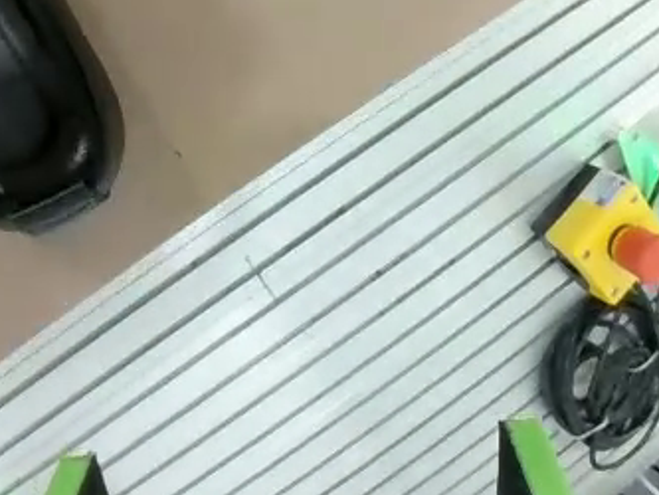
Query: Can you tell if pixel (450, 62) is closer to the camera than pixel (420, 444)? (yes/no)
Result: Yes.
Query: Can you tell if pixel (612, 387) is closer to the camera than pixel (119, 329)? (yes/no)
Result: No.
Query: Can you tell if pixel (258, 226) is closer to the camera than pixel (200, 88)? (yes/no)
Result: No.
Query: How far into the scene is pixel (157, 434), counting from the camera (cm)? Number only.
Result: 50.9
